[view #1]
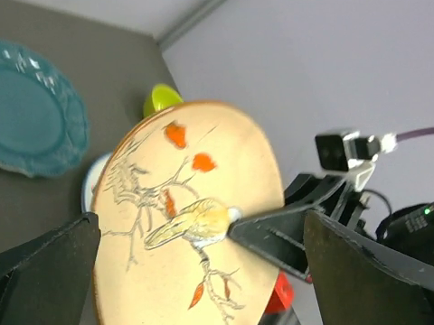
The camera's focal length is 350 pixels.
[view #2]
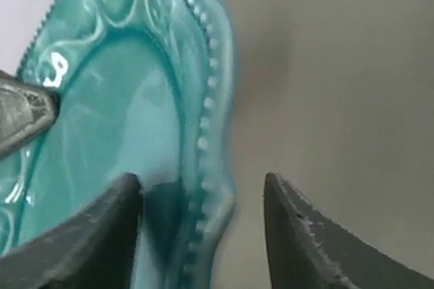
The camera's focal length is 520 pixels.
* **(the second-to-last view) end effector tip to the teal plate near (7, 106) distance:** 420mm.
